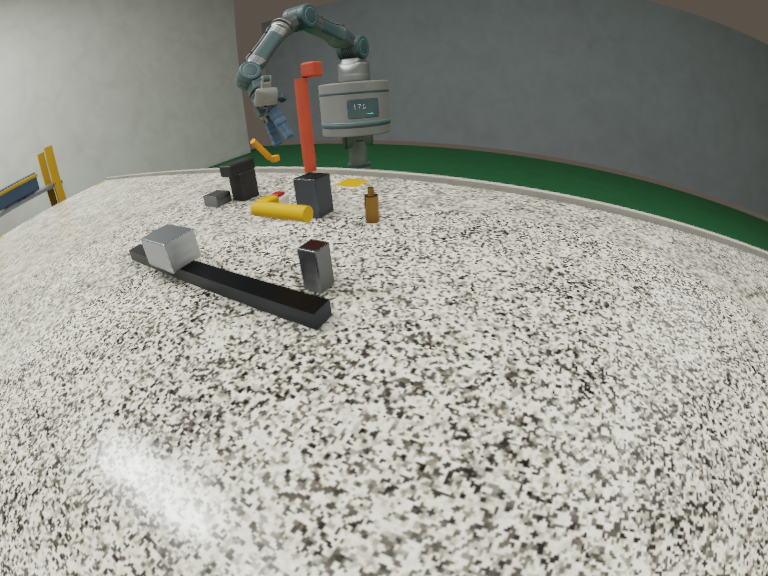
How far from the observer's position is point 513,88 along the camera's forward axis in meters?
4.987

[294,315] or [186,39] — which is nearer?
[294,315]

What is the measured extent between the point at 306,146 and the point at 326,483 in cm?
55.3

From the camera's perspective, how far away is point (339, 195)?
2.505 feet

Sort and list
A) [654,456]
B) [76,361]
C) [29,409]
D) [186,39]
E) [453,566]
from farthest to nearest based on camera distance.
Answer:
[186,39] > [76,361] > [29,409] > [654,456] > [453,566]

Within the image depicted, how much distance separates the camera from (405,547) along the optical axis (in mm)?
175

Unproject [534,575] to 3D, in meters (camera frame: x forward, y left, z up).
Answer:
(0.146, -0.094, -0.180)

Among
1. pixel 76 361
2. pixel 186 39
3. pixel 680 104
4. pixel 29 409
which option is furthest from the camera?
pixel 186 39

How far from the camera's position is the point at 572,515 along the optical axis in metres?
0.176

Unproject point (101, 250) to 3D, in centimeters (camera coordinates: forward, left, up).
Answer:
(62.8, 68.5, 9.1)

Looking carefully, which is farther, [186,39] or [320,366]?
[186,39]

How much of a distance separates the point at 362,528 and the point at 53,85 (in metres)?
6.378

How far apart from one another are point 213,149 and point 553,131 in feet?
21.469

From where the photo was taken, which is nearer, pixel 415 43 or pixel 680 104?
pixel 680 104

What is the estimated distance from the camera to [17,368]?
11.48 inches

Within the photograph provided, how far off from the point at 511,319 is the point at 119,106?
652.0cm

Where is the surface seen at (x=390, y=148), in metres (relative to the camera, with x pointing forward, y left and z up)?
(5.793, -0.117, 2.505)

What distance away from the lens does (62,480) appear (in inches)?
7.11

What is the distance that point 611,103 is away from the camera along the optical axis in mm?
4286

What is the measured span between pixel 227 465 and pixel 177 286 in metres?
0.336

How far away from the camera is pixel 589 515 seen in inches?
6.79

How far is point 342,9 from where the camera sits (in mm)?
5355

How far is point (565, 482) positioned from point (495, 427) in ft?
0.243
